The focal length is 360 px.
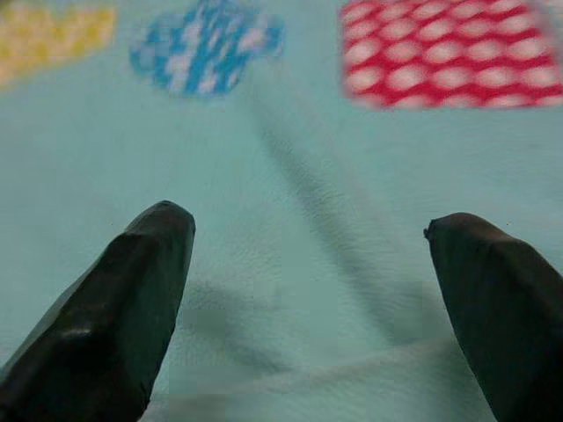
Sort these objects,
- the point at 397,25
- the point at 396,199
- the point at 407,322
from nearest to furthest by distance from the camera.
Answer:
the point at 407,322 → the point at 396,199 → the point at 397,25

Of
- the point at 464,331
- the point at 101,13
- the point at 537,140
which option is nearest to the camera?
the point at 464,331

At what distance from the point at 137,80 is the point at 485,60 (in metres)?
0.222

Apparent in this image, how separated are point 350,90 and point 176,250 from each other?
0.163m

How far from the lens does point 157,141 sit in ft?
0.648

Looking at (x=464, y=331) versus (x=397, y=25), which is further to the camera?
(x=397, y=25)

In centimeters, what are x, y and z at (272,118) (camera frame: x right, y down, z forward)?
(-0.6, -5.1, 20.0)

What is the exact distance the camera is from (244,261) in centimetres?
14.7

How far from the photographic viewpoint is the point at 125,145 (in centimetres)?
19.7

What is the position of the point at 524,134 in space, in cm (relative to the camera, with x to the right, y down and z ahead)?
(12.3, -3.8, 18.1)

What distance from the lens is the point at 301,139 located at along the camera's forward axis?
188 millimetres

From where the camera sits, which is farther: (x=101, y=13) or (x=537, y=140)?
(x=101, y=13)

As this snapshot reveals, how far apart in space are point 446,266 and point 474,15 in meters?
0.238

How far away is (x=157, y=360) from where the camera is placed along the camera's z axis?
0.074m

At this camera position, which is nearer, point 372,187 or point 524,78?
point 372,187

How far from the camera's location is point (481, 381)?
7.7 centimetres

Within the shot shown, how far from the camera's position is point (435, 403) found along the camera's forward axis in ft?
0.370

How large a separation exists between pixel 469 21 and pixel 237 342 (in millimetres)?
260

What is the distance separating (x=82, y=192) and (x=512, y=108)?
0.231 m

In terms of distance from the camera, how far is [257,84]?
0.220m

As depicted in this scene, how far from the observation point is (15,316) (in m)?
0.142

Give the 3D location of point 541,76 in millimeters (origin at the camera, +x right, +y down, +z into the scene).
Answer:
(151, -79, 210)

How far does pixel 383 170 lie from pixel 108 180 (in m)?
0.137
